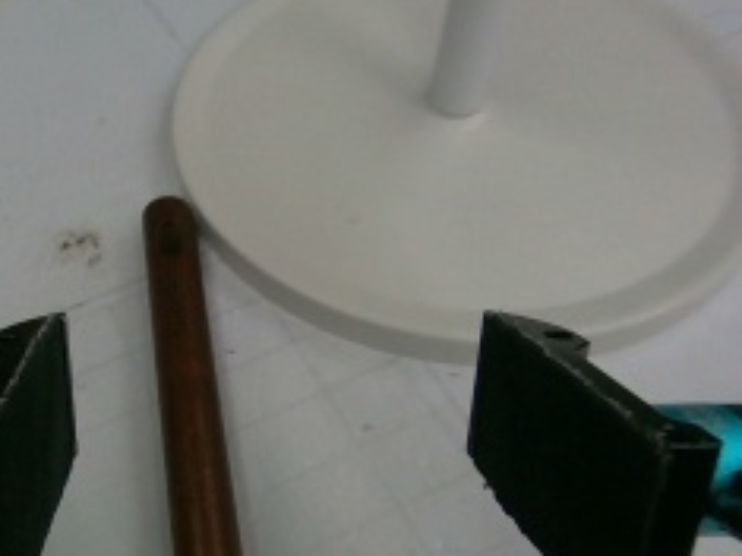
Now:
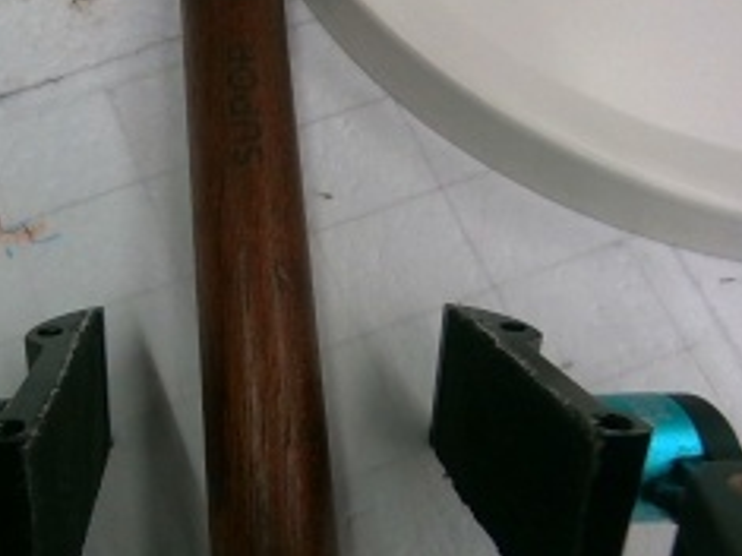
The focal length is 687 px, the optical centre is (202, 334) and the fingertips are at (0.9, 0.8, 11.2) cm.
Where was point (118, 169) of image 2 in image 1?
[116, 347]
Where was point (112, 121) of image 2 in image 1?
[112, 323]
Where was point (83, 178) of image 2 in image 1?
[98, 354]
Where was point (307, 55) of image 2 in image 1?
[217, 280]
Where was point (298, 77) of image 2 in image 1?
[211, 291]
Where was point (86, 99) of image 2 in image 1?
[98, 313]
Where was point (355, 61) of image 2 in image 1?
[244, 281]
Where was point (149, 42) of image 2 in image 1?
[132, 280]
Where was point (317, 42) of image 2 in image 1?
[223, 273]
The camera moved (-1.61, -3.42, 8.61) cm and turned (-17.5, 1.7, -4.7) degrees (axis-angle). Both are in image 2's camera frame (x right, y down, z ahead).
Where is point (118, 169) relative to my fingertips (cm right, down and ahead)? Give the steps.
Match in image 1: (116, 347)
Lens distortion: small
Without the rotation = (116, 347) rotated by (17.5, -1.7, 4.7) degrees = (99, 123)
Shift in y = 123 - 169 = -46 px
Pixels from centre = 123 - 334 = -211 px
Depth = (focal length × move down - pixels from centre × move ahead) / shift = (687 × (-3.42) - (-211) × 8.61) / (-46) = (-2349.54 - (-1816.71)) / (-46) = -532.83 / (-46) = 11.6 cm
Right of the camera = (x - centre x) × depth / focal length = (118 - 202) × 11.6 / 687 = -1.4 cm
Down from the camera = (y - centre y) × depth / focal length = (169 - 334) × 11.6 / 687 = -2.8 cm
Offset = (right, down, depth) - fingertips = (-1.4, -2.8, 11.6) - (0.9, 0.8, 11.2) = (-2.3, -3.6, 0.4) cm
Between the fingers? no
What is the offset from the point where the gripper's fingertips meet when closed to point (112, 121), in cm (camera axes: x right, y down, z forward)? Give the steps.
Match in image 1: (112, 323)
Lens distortion: small
Without the rotation = (112, 323) rotated by (17.5, -1.7, 4.7) degrees = (96, 96)
Shift in y = 96 - 121 = -25 px
Pixels from centre = 96 - 334 = -238 px
Depth = (focal length × move down - pixels from centre × move ahead) / shift = (687 × (-3.42) - (-238) × 8.61) / (-25) = (-2349.54 - (-2049.18)) / (-25) = -300.36 / (-25) = 12.0 cm
Right of the camera = (x - centre x) × depth / focal length = (112 - 202) × 12.0 / 687 = -1.6 cm
Down from the camera = (y - centre y) × depth / focal length = (121 - 334) × 12.0 / 687 = -3.7 cm
Offset = (right, down, depth) - fingertips = (-1.6, -3.7, 12.0) - (0.9, 0.8, 11.2) = (-2.5, -4.5, 0.8) cm
Between the fingers? no
